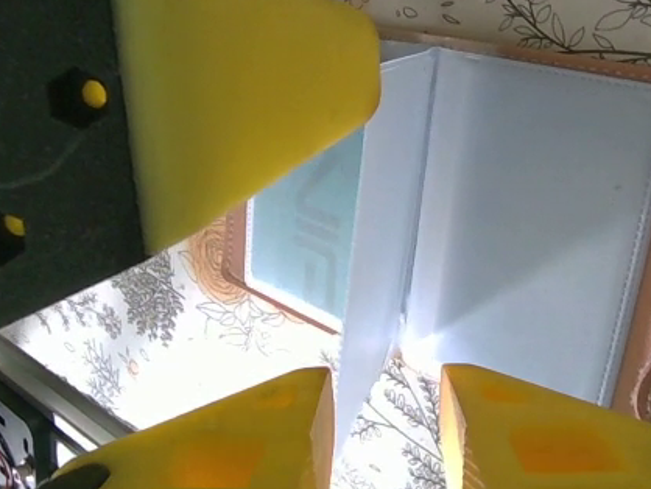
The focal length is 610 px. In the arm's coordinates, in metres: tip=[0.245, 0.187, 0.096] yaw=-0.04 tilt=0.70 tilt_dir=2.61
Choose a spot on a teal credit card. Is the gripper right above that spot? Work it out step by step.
Teal credit card: pixel (306, 226)
Going straight down, the gripper lands at: (570, 266)
Offset right in the picture ≈ -0.086 m
Offset up in the picture ≈ 0.002 m
Picture right, in the arm's axes = (cos(yaw), sin(yaw)) = (cos(-0.04), sin(-0.04)) = (0.999, -0.040)
Picture up, in the arm's axes = (-sin(yaw), cos(yaw)) = (0.040, 0.999)
Move = offset right * picture right + offset up * picture up = -0.086 * (0.999, -0.040) + 0.002 * (0.040, 0.999) = (-0.086, 0.005) m
New position = tip + move = (0.245, 0.187) + (-0.086, 0.005) = (0.159, 0.192) m
Distance to move = sqrt((-0.086)^2 + 0.005^2) = 0.086 m
Lined up (within 0.02 m)? 0.086 >= 0.02, so no
